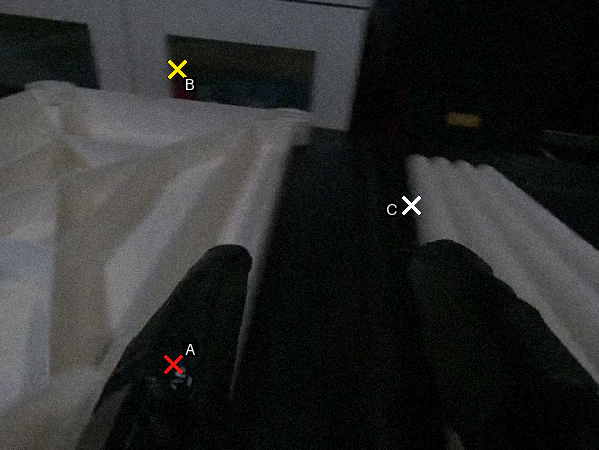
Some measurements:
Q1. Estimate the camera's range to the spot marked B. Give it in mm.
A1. 616

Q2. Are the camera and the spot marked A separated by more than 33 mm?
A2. yes

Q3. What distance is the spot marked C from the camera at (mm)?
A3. 322

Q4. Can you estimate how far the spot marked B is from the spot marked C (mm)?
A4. 486

